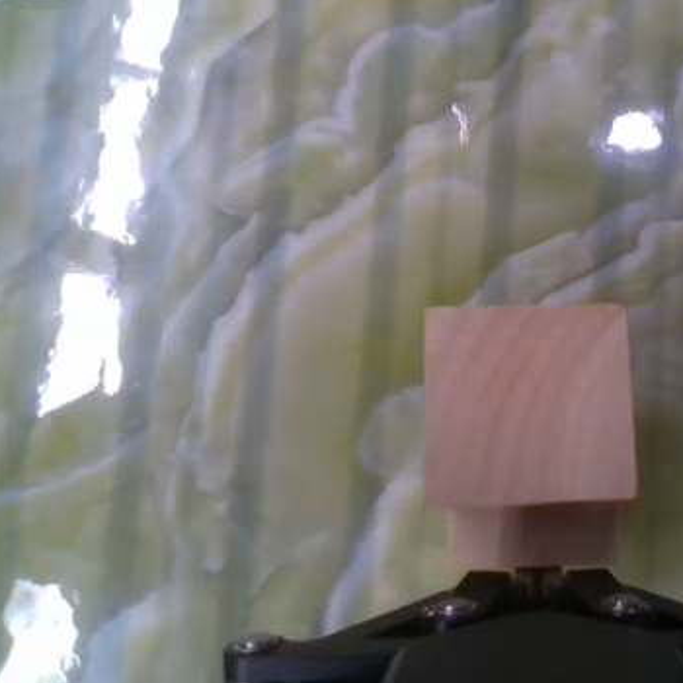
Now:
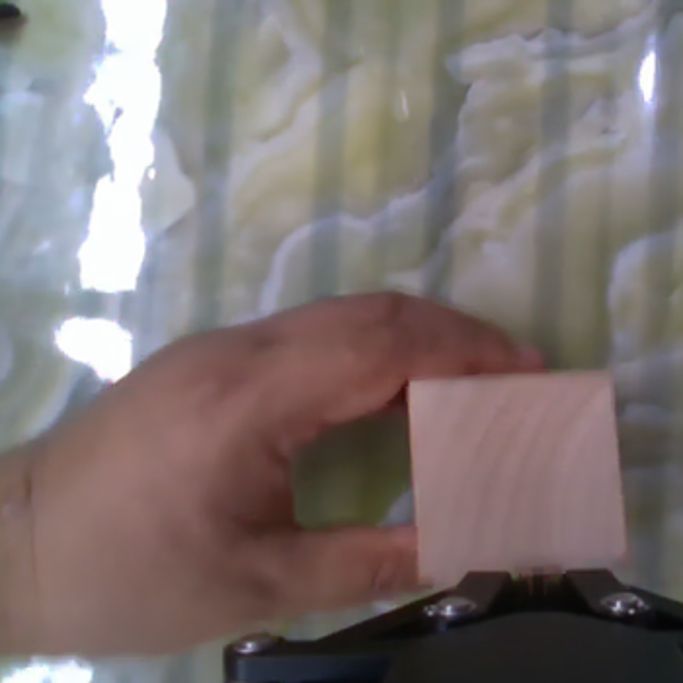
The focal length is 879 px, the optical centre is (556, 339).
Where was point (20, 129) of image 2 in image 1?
out of view
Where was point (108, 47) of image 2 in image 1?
out of view
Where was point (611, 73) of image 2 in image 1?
out of view
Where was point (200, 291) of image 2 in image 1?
[276, 95]
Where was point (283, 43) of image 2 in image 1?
out of view
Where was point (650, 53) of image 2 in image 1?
out of view
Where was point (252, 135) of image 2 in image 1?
out of view
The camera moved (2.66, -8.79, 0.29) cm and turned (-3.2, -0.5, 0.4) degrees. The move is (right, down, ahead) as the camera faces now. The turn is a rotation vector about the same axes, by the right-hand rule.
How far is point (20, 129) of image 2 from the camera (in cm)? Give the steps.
Same point in image 1: out of view, so can't triangulate
Depth by eye ≈ 31.4 cm
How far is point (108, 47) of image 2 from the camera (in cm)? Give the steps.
Same point in image 1: out of view, so can't triangulate
Depth by eye ≈ 31.6 cm
